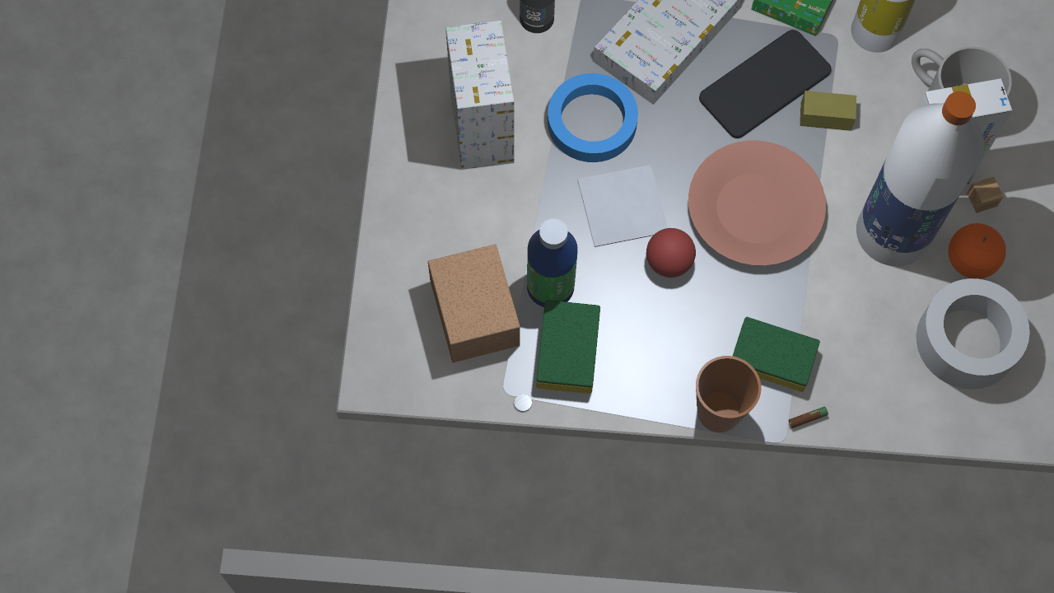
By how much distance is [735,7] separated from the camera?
2.014 meters

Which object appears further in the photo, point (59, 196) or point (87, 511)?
point (59, 196)

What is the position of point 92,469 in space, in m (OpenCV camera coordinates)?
(-0.705, 0.281, 2.671)

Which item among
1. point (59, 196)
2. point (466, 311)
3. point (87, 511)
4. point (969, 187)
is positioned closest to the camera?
point (466, 311)

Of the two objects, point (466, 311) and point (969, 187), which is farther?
point (969, 187)

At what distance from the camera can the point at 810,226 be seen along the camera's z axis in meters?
1.908

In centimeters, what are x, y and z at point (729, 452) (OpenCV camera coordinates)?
(33.0, 25.5, 268.9)

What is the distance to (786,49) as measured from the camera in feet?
6.577

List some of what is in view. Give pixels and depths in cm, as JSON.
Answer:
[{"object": "battery", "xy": [808, 417], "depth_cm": 182.9}, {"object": "box", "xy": [481, 94], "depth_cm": 181.5}]

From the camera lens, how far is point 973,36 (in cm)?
202.3

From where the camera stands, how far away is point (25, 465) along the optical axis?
267.2 centimetres

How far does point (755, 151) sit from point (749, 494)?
877 mm

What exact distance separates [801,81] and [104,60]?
1463mm

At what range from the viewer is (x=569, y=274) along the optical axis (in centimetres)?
181.1

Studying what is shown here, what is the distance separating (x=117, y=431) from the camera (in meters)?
2.695

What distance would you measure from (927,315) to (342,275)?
48.45 inches

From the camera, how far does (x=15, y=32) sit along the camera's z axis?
2971 mm

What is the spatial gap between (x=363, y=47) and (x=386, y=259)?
1.140 meters
